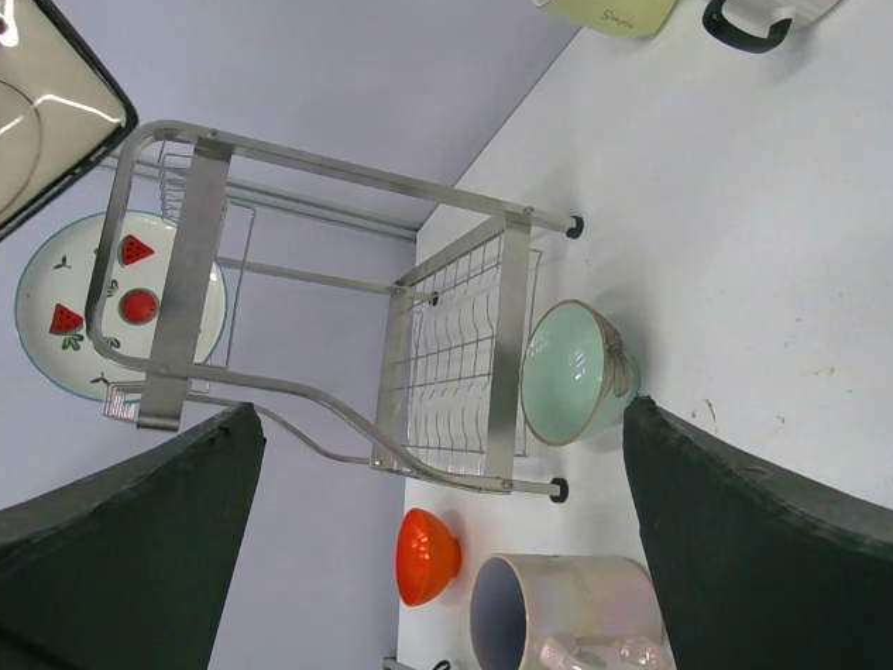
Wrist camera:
The gripper needs to line up with the bowl @ (580,374); what side-to-side move does that take?
[A] left by 11.7 cm [B] right by 11.7 cm
[B] right by 11.7 cm
How far does the arm still need to advance before the fingertips are even with the bowl @ (580,374)?
[A] 54.9 cm [B] 14.9 cm [C] 35.5 cm [D] 23.0 cm
[D] 23.0 cm
